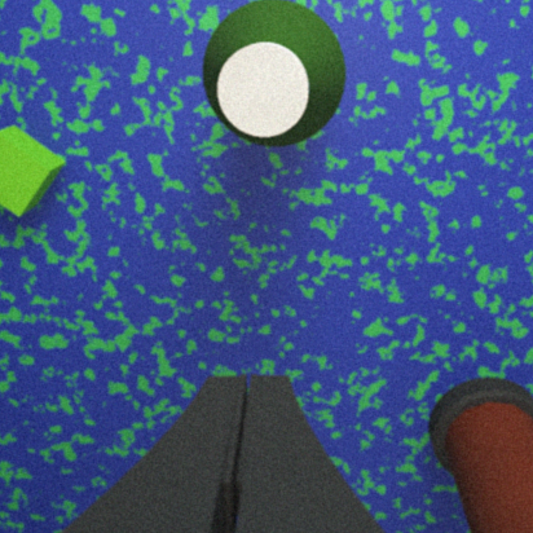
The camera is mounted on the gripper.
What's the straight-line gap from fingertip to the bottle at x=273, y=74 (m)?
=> Approximately 0.111 m
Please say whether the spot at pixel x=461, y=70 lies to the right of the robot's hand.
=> Yep
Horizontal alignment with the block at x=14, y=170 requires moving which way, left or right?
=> Left
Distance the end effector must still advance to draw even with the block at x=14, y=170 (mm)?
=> Approximately 266 mm
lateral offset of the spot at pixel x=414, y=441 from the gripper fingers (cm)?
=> 10.5 cm right
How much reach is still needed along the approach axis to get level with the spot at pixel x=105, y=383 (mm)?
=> Approximately 291 mm
